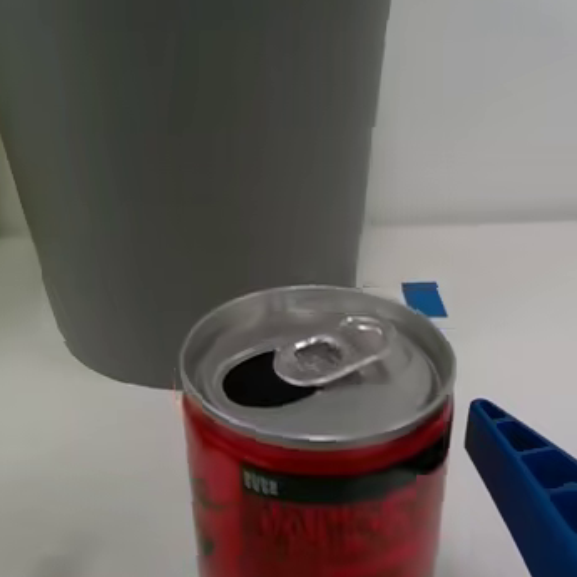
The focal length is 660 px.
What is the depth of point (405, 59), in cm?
41.0
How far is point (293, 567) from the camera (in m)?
0.116
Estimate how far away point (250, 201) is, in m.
0.253
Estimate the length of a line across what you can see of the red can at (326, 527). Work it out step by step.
Physical span ≈ 4.7 cm
Edges: (196, 527), (439, 527)
Apparent span = 439 − 196 = 243 px
